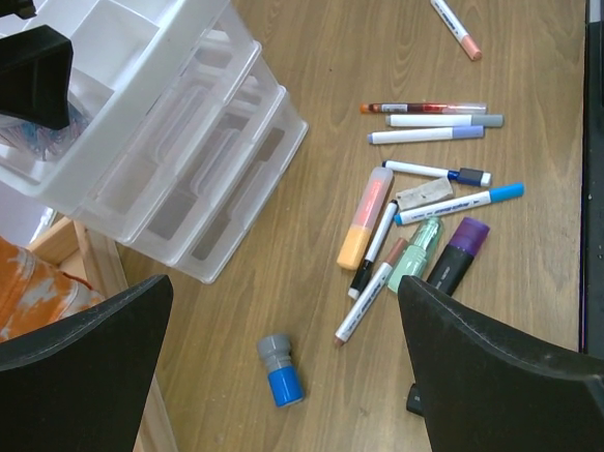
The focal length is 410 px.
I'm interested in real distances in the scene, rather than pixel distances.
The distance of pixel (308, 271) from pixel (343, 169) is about 12.8 cm.
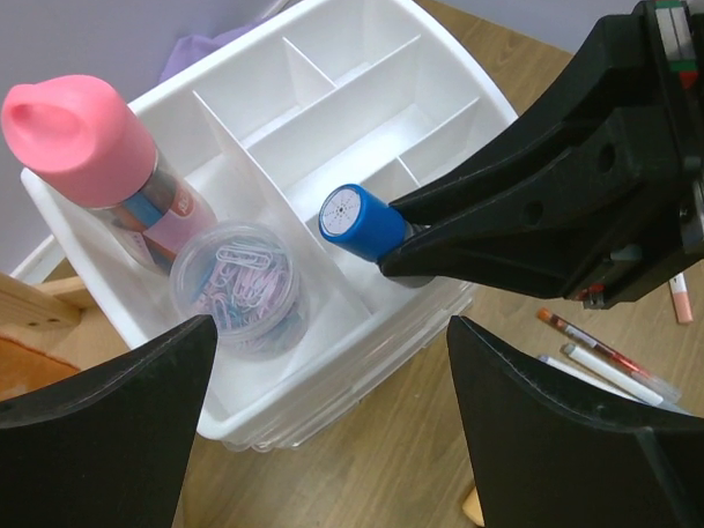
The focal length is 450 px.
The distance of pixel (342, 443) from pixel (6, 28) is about 47.4 cm.
